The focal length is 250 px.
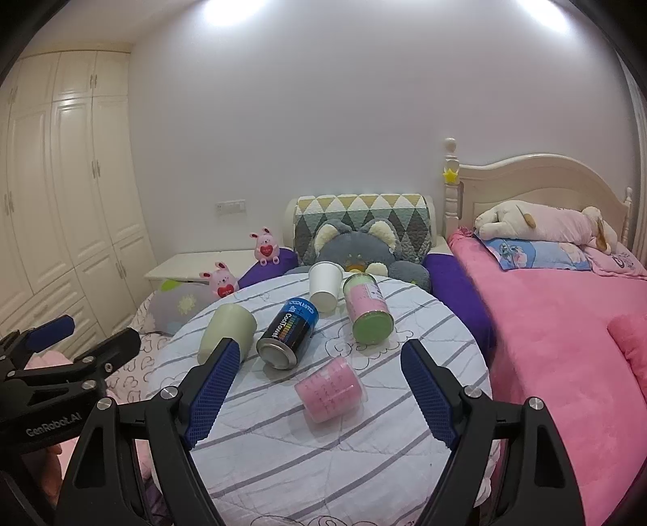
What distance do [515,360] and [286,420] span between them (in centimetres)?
55.9

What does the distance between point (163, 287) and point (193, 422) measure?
1489 mm

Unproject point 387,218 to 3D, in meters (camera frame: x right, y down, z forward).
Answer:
(0.315, -0.271, 1.103)

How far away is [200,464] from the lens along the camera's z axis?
203 millimetres

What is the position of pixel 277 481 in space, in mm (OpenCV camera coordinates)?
(-44, 212, 192)

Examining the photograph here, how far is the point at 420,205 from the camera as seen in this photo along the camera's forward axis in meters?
1.089

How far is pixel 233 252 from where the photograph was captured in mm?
1618

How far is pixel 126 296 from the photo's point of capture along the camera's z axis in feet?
5.076

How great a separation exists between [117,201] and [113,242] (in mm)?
329

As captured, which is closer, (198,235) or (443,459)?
(443,459)

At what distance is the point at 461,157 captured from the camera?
101.1cm

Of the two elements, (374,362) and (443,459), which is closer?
(443,459)

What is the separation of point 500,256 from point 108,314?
2.444 m

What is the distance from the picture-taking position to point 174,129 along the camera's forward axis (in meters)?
1.264

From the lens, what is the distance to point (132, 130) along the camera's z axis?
1.313m

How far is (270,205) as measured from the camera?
55.17 inches

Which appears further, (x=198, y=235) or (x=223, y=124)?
(x=198, y=235)

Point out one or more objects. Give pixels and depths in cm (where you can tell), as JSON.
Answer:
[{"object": "pale green cup", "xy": [227, 331], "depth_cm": 34.8}, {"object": "white paper cup", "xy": [323, 285], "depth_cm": 46.6}, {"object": "striped cloth", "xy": [323, 445], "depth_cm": 23.2}, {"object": "clear pink cup", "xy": [330, 390]}, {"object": "pink bed", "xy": [566, 323]}]
